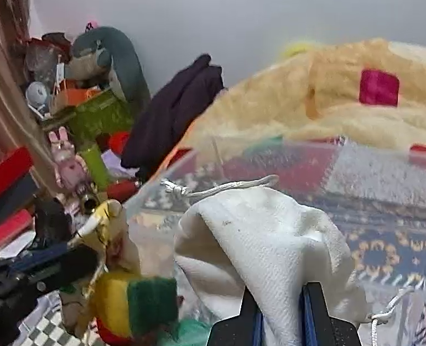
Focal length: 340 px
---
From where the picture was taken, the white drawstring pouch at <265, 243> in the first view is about 4.1 inches away.
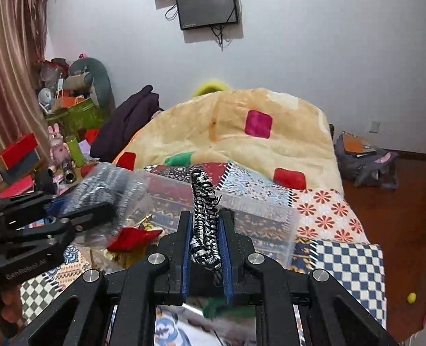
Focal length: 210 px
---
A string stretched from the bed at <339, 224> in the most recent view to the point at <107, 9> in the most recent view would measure 77.8 inches.
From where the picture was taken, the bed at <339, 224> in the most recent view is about 14.1 inches away.
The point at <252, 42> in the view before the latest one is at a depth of 61.7 inches.
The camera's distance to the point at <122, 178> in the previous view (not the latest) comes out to 44.7 inches.
